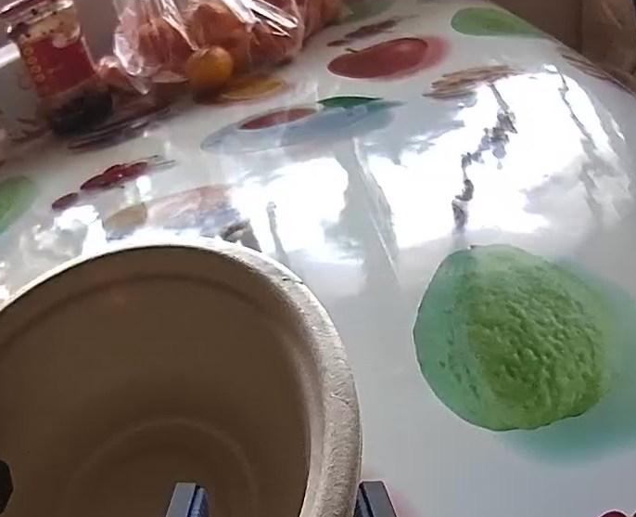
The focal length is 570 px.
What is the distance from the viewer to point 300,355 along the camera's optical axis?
0.124 metres

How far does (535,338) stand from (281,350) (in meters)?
0.101

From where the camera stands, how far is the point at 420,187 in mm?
280

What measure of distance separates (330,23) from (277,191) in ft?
1.080

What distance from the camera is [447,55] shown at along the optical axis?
41.0 centimetres

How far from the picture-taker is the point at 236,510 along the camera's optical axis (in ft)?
0.472

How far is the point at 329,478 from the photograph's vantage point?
97 millimetres

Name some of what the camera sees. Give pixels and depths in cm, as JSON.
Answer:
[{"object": "bowls", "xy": [127, 390], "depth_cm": 16.3}]

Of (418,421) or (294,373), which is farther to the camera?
(418,421)

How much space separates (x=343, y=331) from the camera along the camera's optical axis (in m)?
0.212

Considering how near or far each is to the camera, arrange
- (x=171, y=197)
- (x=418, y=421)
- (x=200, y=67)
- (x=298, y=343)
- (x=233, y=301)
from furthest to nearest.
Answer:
(x=200, y=67)
(x=171, y=197)
(x=418, y=421)
(x=233, y=301)
(x=298, y=343)

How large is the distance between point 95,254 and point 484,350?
0.429 ft

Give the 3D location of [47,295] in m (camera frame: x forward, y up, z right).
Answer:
(0.158, -0.009, -0.081)

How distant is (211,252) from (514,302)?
0.118 m

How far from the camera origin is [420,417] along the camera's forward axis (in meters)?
0.175

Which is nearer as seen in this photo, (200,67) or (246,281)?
(246,281)

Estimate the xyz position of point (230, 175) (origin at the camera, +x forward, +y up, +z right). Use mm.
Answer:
(330, 49, -50)

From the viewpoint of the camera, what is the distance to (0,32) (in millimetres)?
662
